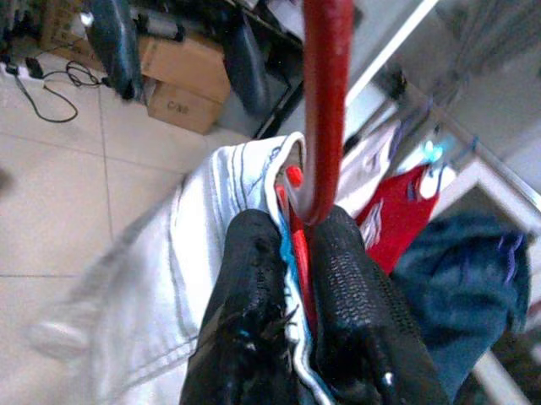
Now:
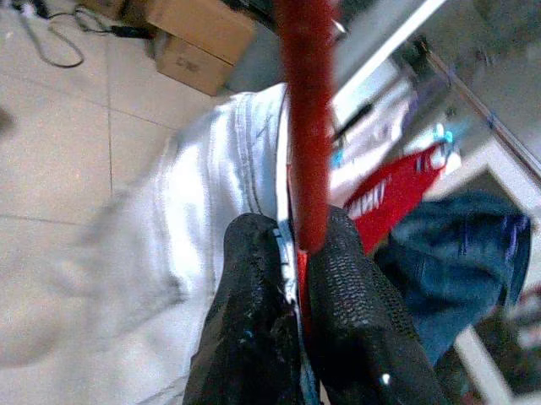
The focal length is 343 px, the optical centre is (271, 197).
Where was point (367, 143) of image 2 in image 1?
[358, 174]
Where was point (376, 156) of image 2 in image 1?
[367, 190]
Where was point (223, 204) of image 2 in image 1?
hidden
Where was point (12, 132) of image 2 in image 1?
[12, 191]
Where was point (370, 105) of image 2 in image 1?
[356, 135]
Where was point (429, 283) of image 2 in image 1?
[436, 313]
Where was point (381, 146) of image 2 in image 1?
[371, 178]
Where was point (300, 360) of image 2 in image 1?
on the gripper
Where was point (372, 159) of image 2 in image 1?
[364, 194]
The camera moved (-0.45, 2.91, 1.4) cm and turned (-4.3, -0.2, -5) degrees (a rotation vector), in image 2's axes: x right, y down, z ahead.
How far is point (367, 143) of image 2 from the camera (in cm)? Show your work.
Match in image 1: (358, 174)
Lens distortion: small
With the camera's turn undone = (358, 174) rotated by (4.3, 0.2, 5) degrees = (363, 156)
Shift in y = 156 − 143 = 13 px
Pixels from centre = 156 − 197 = -41 px
Depth = (focal length × move down − pixels from centre × move ahead) ÷ shift = (343 × 2.91 − (-41) × 1.4) ÷ 13 = (998.13 − (-57.4)) ÷ 13 = 1055.53 ÷ 13 = 81.2 cm
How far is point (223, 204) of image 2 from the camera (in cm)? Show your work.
Match in image 1: hidden, so can't triangulate
Depth ≈ 12.2 cm
